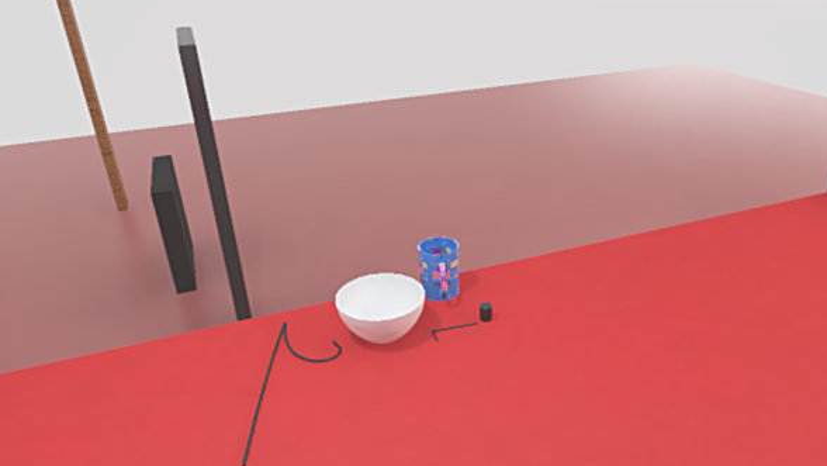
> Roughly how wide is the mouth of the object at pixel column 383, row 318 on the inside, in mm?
148
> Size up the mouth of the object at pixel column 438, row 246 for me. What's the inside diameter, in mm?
73
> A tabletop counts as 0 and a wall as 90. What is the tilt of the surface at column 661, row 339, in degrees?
0
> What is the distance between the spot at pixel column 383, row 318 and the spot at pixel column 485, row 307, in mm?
187
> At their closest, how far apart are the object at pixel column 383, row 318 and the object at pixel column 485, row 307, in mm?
105
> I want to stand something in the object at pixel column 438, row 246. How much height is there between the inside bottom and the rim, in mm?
93
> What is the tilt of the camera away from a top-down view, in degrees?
64
